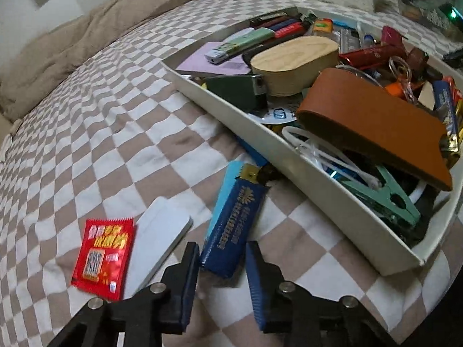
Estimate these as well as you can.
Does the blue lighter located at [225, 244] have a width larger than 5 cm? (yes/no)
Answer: no
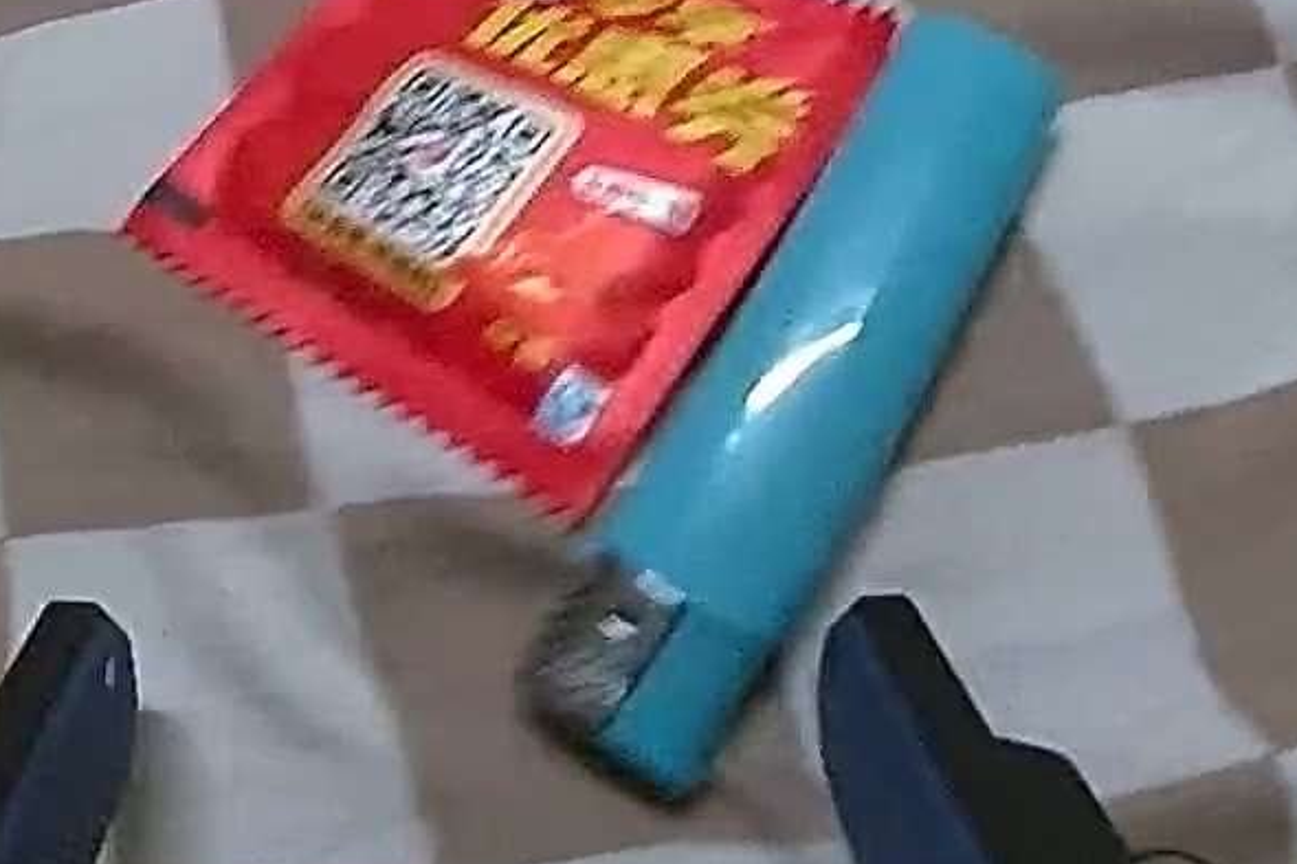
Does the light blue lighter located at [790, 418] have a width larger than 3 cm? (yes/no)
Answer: no
